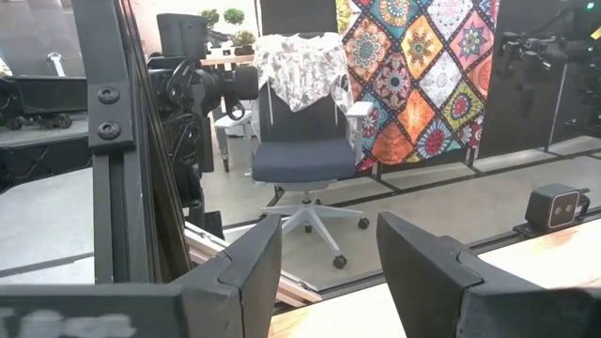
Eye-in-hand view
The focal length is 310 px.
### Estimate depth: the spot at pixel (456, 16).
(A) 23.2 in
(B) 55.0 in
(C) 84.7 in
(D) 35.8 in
C

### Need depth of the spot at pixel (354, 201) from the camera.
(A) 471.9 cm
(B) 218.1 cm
B

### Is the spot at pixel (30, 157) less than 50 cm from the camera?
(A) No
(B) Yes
B

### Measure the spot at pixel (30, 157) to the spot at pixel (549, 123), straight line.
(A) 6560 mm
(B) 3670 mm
B

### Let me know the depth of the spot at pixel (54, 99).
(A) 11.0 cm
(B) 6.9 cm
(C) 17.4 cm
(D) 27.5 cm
D

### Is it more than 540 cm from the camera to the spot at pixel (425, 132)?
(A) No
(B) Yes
A

